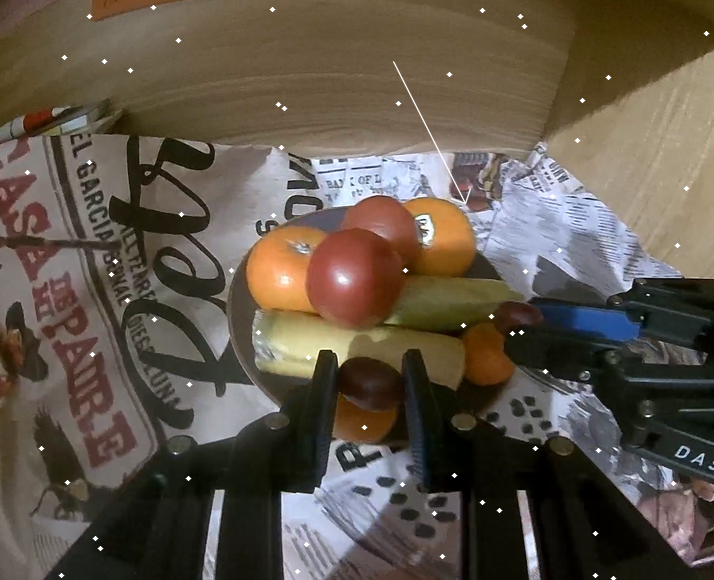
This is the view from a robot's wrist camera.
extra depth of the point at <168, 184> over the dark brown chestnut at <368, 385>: 6.5 cm
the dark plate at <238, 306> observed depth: 19.0 cm
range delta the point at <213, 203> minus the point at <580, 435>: 6.1 cm
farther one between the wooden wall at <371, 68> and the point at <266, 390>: The wooden wall at <371, 68>
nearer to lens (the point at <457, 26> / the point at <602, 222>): The point at <457, 26>
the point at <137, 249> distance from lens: 17.7 cm
